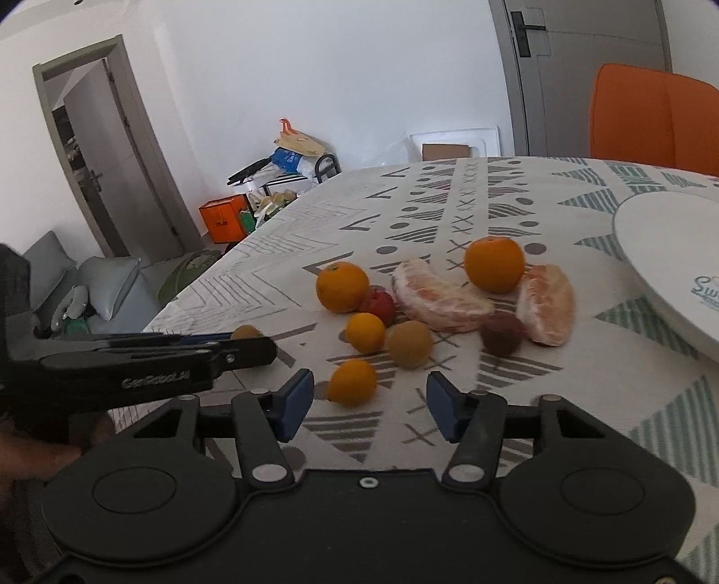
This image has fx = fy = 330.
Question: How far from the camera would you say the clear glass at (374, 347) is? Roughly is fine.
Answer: There isn't a clear glass in this view.

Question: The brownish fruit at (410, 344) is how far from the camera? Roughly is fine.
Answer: The depth is 18 centimeters.

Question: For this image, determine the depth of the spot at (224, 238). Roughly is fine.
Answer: Its depth is about 239 centimeters.

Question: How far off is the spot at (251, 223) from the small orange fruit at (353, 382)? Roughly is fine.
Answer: About 219 centimeters, straight-line.

